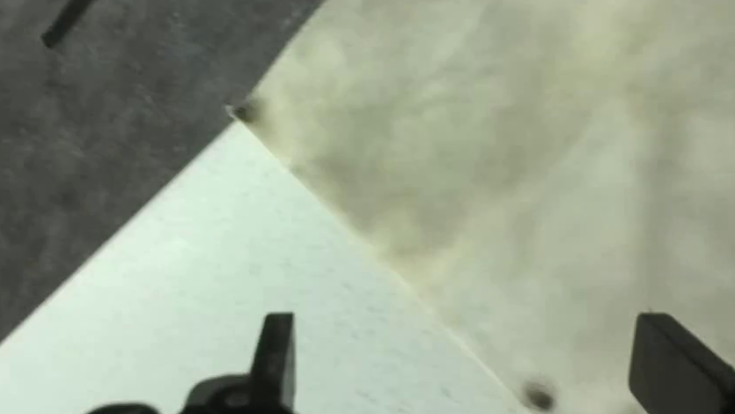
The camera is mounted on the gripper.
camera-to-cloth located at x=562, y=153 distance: 0.272 meters
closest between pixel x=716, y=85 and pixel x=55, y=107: pixel x=716, y=85
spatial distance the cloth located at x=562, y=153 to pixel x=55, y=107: 1.881 meters
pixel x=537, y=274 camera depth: 0.292 meters
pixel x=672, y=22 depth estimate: 0.242 meters
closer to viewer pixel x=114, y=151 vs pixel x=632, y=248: pixel x=632, y=248
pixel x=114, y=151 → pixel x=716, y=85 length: 1.752 meters
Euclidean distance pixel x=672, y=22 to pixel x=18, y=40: 1.989 meters
